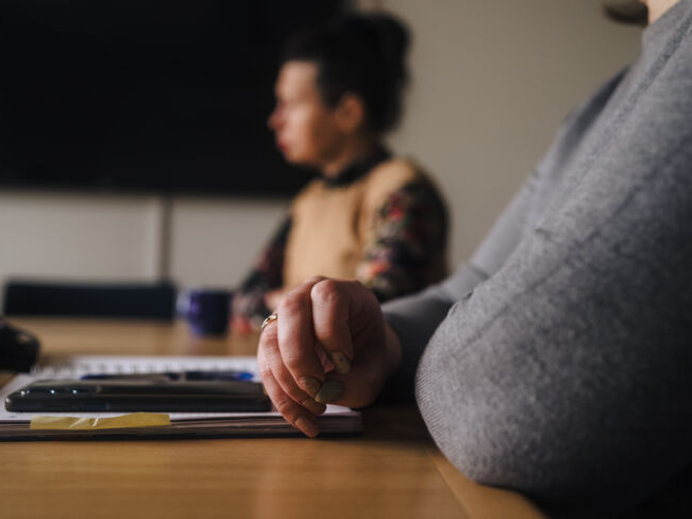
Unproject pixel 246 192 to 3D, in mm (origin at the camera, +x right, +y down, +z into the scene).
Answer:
(-383, -257, 2158)

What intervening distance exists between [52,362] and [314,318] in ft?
1.48

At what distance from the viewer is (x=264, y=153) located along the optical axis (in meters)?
2.17

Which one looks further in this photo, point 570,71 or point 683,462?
point 570,71

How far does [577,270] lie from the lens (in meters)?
0.28

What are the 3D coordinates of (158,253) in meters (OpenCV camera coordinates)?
(-0.72, -0.02, 2.16)

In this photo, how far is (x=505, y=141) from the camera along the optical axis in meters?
2.34

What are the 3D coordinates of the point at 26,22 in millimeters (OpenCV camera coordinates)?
(-1184, -879, 2067)

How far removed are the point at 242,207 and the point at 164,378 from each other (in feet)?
5.76

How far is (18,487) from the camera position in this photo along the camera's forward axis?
28cm

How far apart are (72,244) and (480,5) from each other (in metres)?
1.89

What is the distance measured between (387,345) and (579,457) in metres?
0.22

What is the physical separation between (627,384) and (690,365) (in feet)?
0.09

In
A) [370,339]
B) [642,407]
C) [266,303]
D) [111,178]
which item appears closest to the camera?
[642,407]

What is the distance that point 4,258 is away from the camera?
84.0 inches

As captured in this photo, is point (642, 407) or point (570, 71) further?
point (570, 71)

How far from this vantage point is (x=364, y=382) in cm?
42

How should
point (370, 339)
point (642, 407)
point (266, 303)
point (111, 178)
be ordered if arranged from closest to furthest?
point (642, 407) < point (370, 339) < point (266, 303) < point (111, 178)

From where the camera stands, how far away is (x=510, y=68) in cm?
232

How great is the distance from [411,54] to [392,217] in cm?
135

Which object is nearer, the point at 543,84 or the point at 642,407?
the point at 642,407

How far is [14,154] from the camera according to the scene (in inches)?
82.3

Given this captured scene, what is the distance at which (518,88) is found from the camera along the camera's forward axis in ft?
7.63
